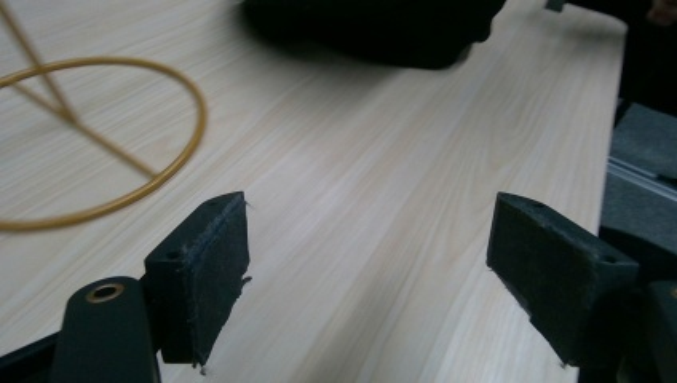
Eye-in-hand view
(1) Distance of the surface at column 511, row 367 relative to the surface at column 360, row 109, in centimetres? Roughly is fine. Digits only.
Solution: 19
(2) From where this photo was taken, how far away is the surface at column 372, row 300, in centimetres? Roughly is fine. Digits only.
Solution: 17
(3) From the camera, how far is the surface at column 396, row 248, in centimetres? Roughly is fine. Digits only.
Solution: 19
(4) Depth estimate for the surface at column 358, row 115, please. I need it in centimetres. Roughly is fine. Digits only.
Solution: 26
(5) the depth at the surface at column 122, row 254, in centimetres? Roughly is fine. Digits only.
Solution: 17
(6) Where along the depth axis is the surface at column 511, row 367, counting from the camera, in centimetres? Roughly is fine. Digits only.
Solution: 16
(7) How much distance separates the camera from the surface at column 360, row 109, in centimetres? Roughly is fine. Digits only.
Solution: 26
